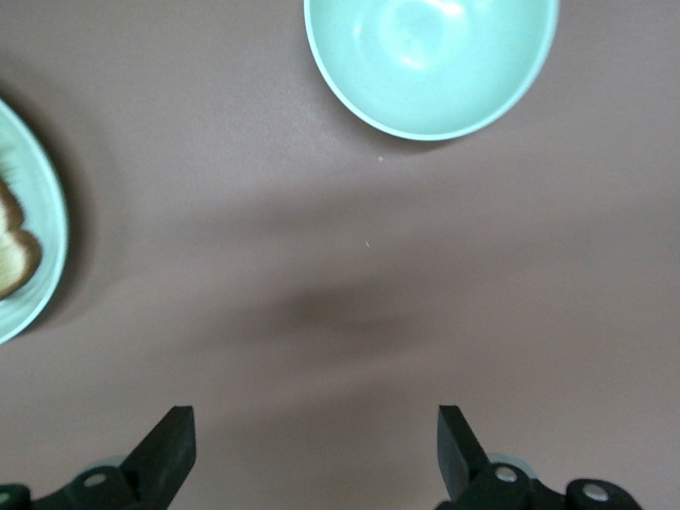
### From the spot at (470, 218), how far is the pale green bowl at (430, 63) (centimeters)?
It's about 10.9 cm.

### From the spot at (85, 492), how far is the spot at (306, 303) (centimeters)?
It's about 21.3 cm.

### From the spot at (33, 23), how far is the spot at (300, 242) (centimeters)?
It's about 21.5 cm.

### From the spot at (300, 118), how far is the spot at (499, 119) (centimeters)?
It's about 13.8 cm.

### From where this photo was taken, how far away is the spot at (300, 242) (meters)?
The spot at (300, 242) sits about 0.297 m away.

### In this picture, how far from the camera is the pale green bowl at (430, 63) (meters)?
The pale green bowl at (430, 63) sits about 0.270 m away.

